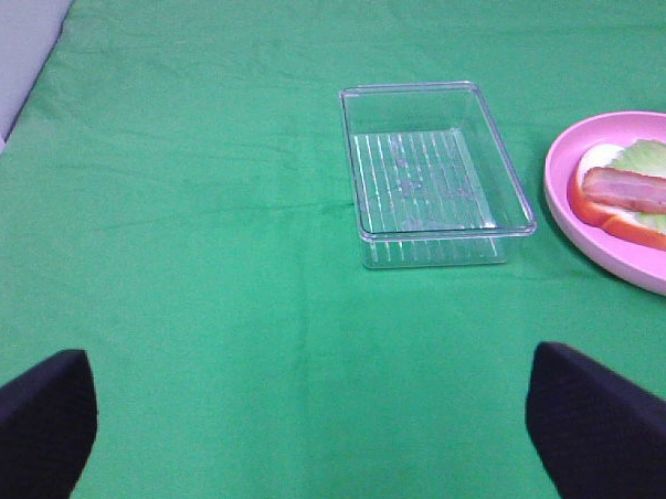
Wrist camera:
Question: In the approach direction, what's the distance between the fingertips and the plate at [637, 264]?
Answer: 0.298 meters in the pointing direction.

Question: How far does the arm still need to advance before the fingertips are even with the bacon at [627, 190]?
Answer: The bacon at [627, 190] is 0.327 meters ahead.

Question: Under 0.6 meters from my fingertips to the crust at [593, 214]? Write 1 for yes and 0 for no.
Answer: 1

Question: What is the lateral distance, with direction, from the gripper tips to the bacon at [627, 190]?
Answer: About 0.263 meters right, I think.

